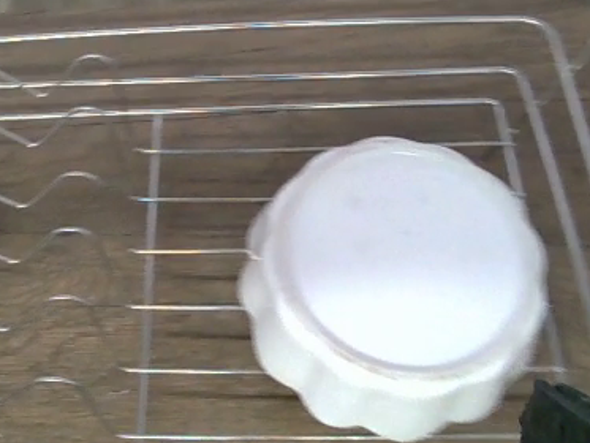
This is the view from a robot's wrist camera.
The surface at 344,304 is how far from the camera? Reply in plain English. Maybe 26.1 centimeters.
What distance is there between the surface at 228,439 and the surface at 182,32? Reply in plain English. About 26.0 centimeters.
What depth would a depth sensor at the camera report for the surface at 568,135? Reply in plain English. Estimated at 38.4 centimeters.
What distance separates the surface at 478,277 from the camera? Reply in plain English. The camera is 26.8 centimeters from the surface at 478,277.
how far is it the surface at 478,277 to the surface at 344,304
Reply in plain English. Around 5.8 centimeters, point to point.
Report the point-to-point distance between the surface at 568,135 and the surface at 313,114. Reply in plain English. Best guess: 15.1 centimeters.
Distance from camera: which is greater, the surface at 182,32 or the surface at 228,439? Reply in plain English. The surface at 182,32 is deeper.
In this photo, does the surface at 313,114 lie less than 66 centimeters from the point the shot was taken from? yes
